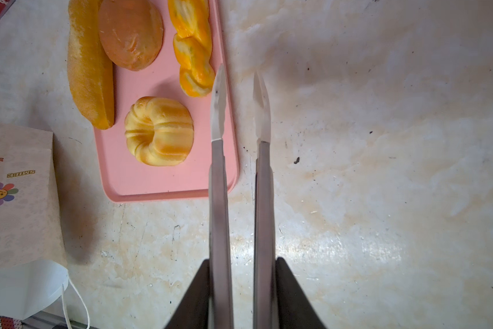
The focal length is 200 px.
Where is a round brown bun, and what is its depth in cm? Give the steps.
Pixel: (130, 18)
Edge pixels: (99, 31), (163, 31)
Span in pixels = 163 - 99 = 64 px
Actual span ~ 8.3 cm
Depth = focal length * actual span / span in pixels = 200 * 8.3 / 64 = 25.9 cm
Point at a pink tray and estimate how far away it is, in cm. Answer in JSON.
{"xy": [134, 181], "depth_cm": 32.6}
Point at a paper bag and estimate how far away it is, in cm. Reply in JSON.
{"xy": [12, 212], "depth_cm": 29.6}
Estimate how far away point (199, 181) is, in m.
0.271
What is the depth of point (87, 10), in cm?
26.9
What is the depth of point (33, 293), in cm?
35.3
